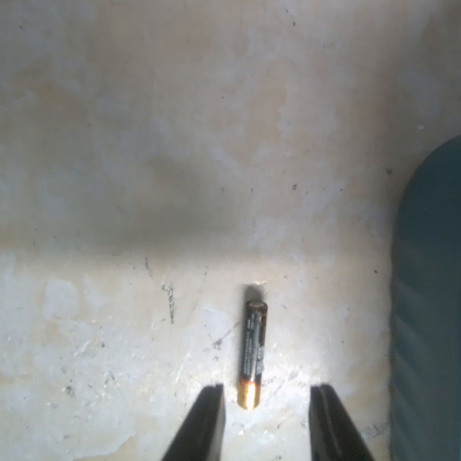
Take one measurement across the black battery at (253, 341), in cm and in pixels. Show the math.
Actual span ≈ 4.5 cm
Edge pixels: (247, 409), (257, 299)
Span in the image = √((257 - 247)² + (409 - 299)²) = 110 px
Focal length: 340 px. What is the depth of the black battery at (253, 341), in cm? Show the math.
Depth = focal length × actual span / span in the image = 340 × 4.5 / 110 = 13.9 cm
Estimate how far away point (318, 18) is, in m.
0.142
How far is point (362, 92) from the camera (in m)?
0.147
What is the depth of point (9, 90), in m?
0.129
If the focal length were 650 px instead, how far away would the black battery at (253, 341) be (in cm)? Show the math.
Depth = focal length × actual span / span in the image = 650 × 4.5 / 110 = 26.6 cm
